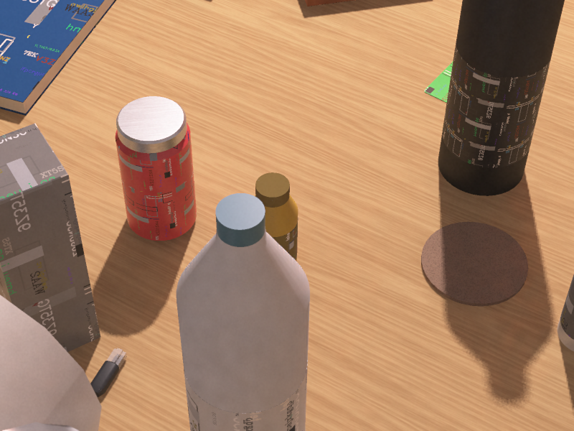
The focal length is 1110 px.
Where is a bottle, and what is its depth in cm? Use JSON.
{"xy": [244, 327], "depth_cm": 69.3}
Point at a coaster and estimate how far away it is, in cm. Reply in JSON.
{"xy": [474, 263], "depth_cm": 104.2}
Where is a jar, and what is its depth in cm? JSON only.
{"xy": [156, 167], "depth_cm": 98.3}
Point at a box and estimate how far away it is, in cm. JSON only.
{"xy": [43, 241], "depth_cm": 86.5}
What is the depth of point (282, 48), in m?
1.258
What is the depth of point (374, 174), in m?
1.125
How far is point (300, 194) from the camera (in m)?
1.106
